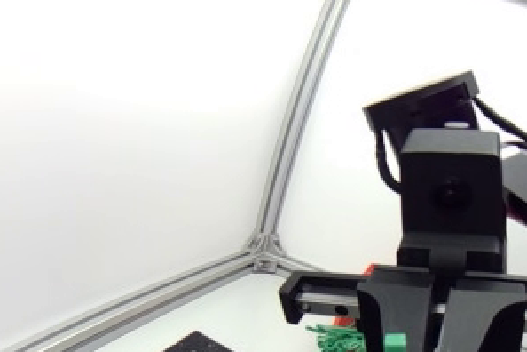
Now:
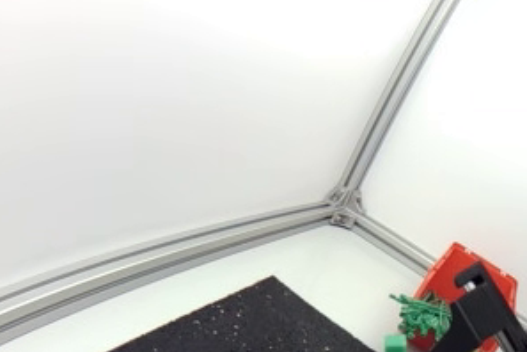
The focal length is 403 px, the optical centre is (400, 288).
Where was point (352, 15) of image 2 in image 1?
[230, 61]
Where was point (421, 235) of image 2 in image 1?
[340, 265]
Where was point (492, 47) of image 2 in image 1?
[377, 64]
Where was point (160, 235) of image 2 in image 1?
[83, 309]
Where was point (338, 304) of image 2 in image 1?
[265, 347]
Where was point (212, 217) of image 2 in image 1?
[131, 285]
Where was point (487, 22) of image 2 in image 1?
[368, 41]
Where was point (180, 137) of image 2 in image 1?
[82, 212]
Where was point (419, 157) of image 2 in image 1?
[326, 188]
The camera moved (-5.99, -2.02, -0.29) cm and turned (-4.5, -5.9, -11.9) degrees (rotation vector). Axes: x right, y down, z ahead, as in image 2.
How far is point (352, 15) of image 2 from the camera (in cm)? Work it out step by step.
Match in image 1: (230, 61)
Lens distortion: too large to triangulate
Depth by eye ≈ 54.2 cm
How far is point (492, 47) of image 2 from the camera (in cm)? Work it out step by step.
Match in image 1: (377, 64)
Lens distortion: too large to triangulate
Depth by eye ≈ 71.5 cm
